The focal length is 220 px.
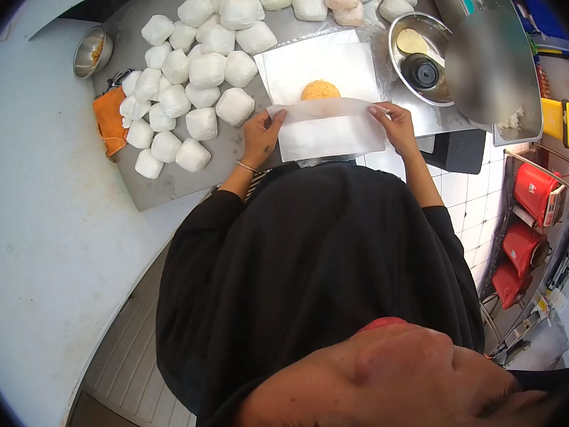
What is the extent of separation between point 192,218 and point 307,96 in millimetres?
339

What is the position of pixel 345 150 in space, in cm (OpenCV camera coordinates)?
(14.2, -14.9, 48.4)

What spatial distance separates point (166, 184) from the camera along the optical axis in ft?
1.84

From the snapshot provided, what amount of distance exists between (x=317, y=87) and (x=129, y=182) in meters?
0.61

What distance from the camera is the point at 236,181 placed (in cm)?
41.7

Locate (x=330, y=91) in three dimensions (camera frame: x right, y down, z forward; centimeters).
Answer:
(9.5, -25.4, 39.7)

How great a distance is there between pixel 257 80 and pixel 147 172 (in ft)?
1.25

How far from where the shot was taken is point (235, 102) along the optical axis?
41.9 cm

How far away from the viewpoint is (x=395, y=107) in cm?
35.6

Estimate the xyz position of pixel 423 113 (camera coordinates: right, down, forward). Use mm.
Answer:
(363, -259, 441)

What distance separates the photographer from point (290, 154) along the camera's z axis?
0.50 meters

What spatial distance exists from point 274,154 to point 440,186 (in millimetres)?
1436

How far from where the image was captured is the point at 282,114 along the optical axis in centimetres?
40.8

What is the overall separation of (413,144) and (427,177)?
72 mm

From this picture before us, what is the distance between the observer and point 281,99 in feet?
1.46

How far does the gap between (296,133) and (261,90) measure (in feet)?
0.43

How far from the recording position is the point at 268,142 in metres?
0.42

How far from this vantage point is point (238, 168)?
42.7cm
